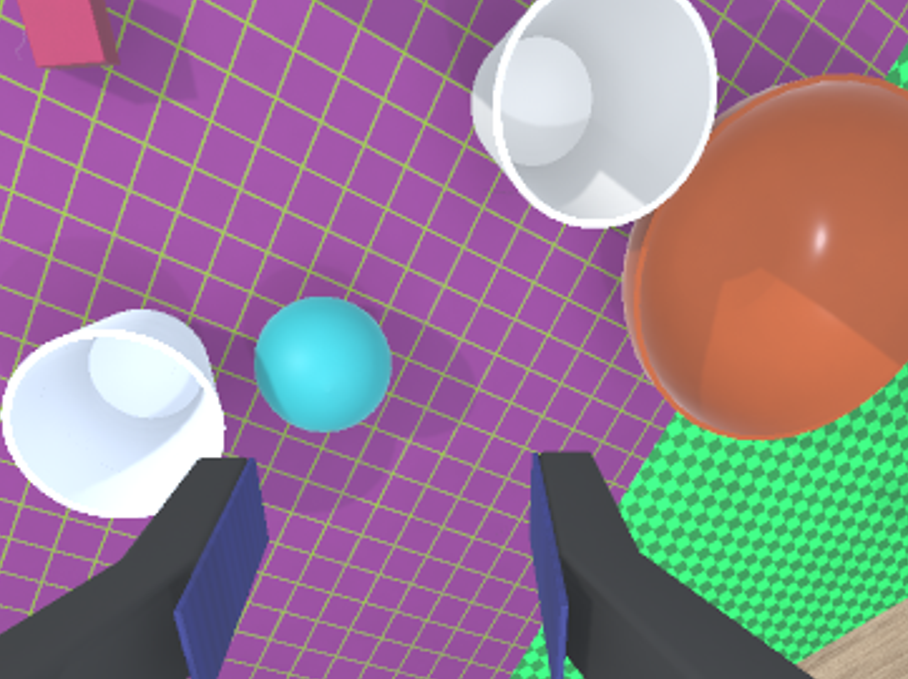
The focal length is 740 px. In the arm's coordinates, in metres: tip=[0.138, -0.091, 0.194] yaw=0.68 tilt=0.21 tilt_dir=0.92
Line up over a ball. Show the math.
Ball: at (323, 363)
Going straight down, the gripper lands at: (317, 216)
Gap right in the image ~ -0.006 m
Gap up in the image ~ -0.055 m
Image right, in the arm's axes = (cos(yaw), sin(yaw)) = (cos(0.68), sin(0.68)) = (0.778, 0.629)
Image up, in the arm's axes = (-sin(yaw), cos(yaw)) = (-0.629, 0.778)
Move = gap right * image right + gap up * image up = -0.006 * (0.778, 0.629) + (-0.055) * (-0.629, 0.778) = (0.030, -0.047) m
New position = tip + move = (0.138, -0.091) + (0.030, -0.047) = (0.168, -0.138) m
Length of the move = sqrt(0.030**2 + (-0.047)**2) = 0.056 m
Already lined up (within 0.02 m)? 0.056 >= 0.02, so no
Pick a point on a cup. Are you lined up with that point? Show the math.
Cup: at (114, 413)
Going straight down, the gripper lands at: (317, 216)
Gap right in the image ~ -0.112 m
Gap up in the image ~ -0.091 m
Image right, in the arm's axes = (cos(yaw), sin(yaw)) = (cos(0.68), sin(0.68)) = (0.778, 0.629)
Image up, in the arm's axes = (-sin(yaw), cos(yaw)) = (-0.629, 0.778)
Move = gap right * image right + gap up * image up = -0.112 * (0.778, 0.629) + (-0.091) * (-0.629, 0.778) = (-0.030, -0.141) m
New position = tip + move = (0.138, -0.091) + (-0.030, -0.141) = (0.108, -0.232) m
Length of the move = sqrt((-0.030)**2 + (-0.141)**2) = 0.144 m
Lined up (within 0.02 m)? 0.144 >= 0.02, so no
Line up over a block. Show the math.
Block: at (66, 21)
Going straight down, the gripper lands at: (317, 216)
Gap right in the image ~ -0.089 m
Gap up in the image ~ 0.082 m
Image right, in the arm's axes = (cos(yaw), sin(yaw)) = (cos(0.68), sin(0.68)) = (0.778, 0.629)
Image up, in the arm's axes = (-sin(yaw), cos(yaw)) = (-0.629, 0.778)
Move = gap right * image right + gap up * image up = -0.089 * (0.778, 0.629) + 0.082 * (-0.629, 0.778) = (-0.121, 0.008) m
New position = tip + move = (0.138, -0.091) + (-0.121, 0.008) = (0.017, -0.083) m
Length of the move = sqrt((-0.121)**2 + 0.008**2) = 0.121 m
Already lined up (within 0.02 m)? 0.121 >= 0.02, so no
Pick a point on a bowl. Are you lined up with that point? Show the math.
Bowl: at (798, 257)
Going straight down, the gripper lands at: (317, 216)
Gap right in the image ~ 0.271 m
Gap up in the image ~ -0.037 m
Image right, in the arm's axes = (cos(yaw), sin(yaw)) = (cos(0.68), sin(0.68)) = (0.778, 0.629)
Image up, in the arm's axes = (-sin(yaw), cos(yaw)) = (-0.629, 0.778)
Move = gap right * image right + gap up * image up = 0.271 * (0.778, 0.629) + (-0.037) * (-0.629, 0.778) = (0.234, 0.142) m
New position = tip + move = (0.138, -0.091) + (0.234, 0.142) = (0.372, 0.051) m
Length of the move = sqrt(0.234**2 + 0.142**2) = 0.274 m
Lined up (within 0.02 m)? 0.274 >= 0.02, so no
